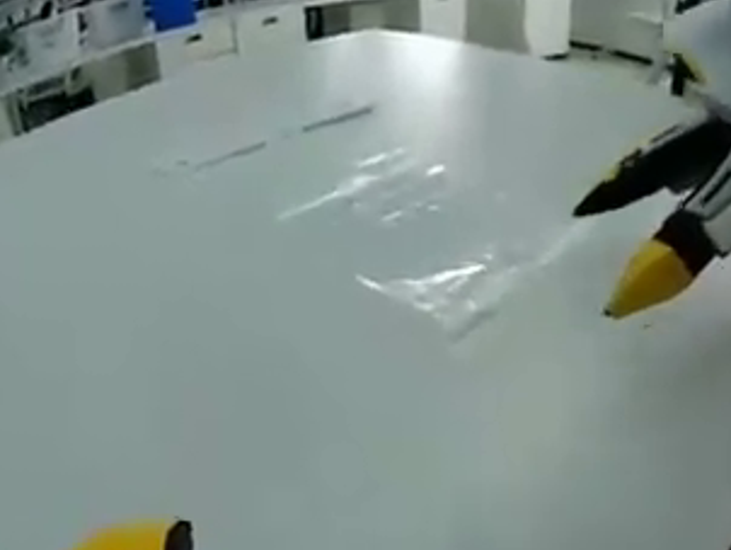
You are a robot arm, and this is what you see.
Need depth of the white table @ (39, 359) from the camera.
around 31 cm
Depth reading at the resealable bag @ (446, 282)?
around 34 cm
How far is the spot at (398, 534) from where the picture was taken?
around 20 cm
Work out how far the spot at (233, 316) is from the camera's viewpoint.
around 33 cm
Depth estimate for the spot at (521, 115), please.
around 62 cm
